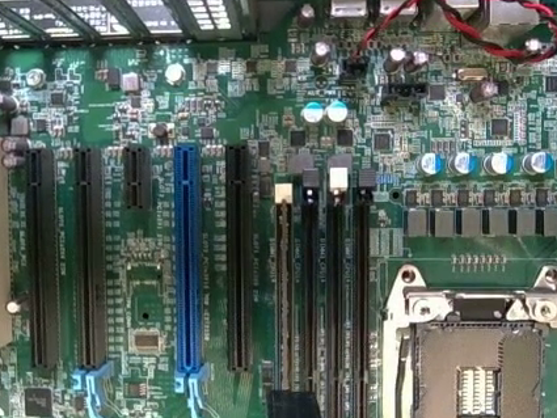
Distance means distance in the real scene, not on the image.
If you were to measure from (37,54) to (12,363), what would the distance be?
0.132 m

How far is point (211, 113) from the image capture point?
210mm

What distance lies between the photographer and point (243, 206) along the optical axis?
0.203 m

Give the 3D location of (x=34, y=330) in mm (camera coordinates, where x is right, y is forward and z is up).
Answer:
(-99, 203, -49)

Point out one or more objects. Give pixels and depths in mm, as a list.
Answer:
- CPU socket [481, 381]: 212 mm

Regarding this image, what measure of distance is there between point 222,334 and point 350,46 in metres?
0.129

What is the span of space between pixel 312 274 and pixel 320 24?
0.100 m

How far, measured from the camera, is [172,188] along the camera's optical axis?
21.1cm

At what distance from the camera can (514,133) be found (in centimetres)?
20.9

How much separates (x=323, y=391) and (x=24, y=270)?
0.135 meters

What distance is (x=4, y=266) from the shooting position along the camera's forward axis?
0.207 meters

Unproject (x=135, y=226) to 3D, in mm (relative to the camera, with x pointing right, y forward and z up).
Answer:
(-60, 212, -7)

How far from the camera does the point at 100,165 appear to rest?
0.207m

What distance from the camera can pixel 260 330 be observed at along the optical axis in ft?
0.697

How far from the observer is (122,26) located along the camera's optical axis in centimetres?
19.2
